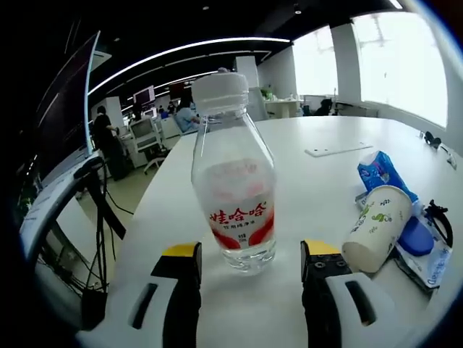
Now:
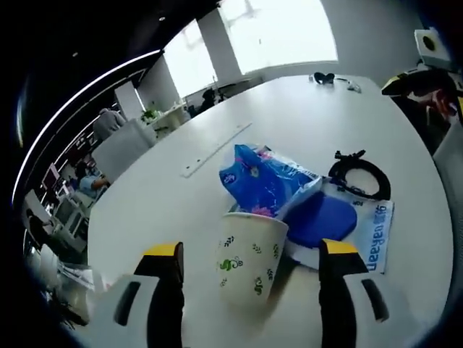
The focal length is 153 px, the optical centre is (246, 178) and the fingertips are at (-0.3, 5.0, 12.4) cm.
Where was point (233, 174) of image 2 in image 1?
[368, 171]
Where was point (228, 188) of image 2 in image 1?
[364, 179]
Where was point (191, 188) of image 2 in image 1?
[319, 168]
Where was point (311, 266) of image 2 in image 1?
[406, 262]
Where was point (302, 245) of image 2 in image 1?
[400, 244]
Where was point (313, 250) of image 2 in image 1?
[405, 252]
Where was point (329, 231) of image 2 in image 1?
[414, 246]
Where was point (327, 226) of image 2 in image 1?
[414, 242]
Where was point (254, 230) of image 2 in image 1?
[402, 202]
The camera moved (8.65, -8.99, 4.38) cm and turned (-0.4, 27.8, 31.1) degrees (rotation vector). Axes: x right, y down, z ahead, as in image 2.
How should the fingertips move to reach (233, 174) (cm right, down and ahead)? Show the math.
Same point in image 1: (368, 171)
Lens distortion: too large to triangulate
Depth ≈ 24.3 cm
Right of the camera = (x − centre x) × depth ÷ focal length = (233 − 246) × 24.3 ÷ 153 = -2.1 cm
Down from the camera = (y − centre y) × depth ÷ focal length = (174 − 178) × 24.3 ÷ 153 = -0.6 cm
From the fingertips = (right, down, depth) − fingertips = (-2.1, -0.6, 24.3) − (-0.3, 5.0, 12.4) = (-1.8, -5.6, 11.9) cm
Is that point where the fingertips would close? no
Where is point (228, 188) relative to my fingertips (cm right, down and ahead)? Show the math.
Same point in image 1: (364, 179)
Lens distortion: too large to triangulate
Depth ≈ 23.3 cm
Right of the camera = (x − centre x) × depth ÷ focal length = (228 − 246) × 23.3 ÷ 153 = -2.7 cm
Down from the camera = (y − centre y) × depth ÷ focal length = (188 − 178) × 23.3 ÷ 153 = 1.5 cm
From the fingertips = (right, down, depth) − fingertips = (-2.7, 1.5, 23.3) − (-0.3, 5.0, 12.4) = (-2.4, -3.5, 10.9) cm
Is that point where the fingertips would close? no
